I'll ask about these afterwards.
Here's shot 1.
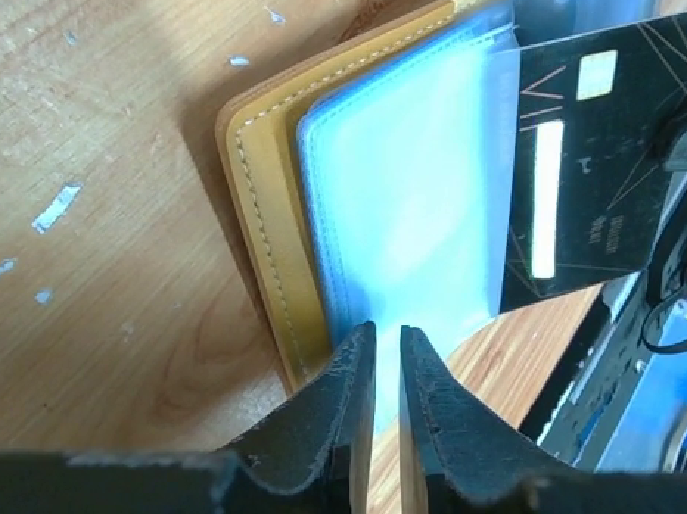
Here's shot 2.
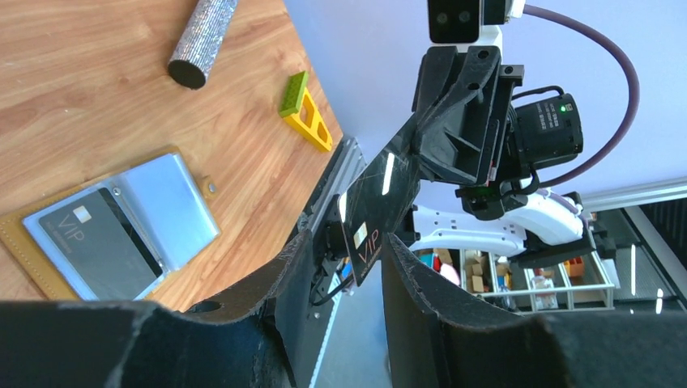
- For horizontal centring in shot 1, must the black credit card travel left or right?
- Left
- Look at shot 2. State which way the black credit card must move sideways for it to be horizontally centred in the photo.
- Right
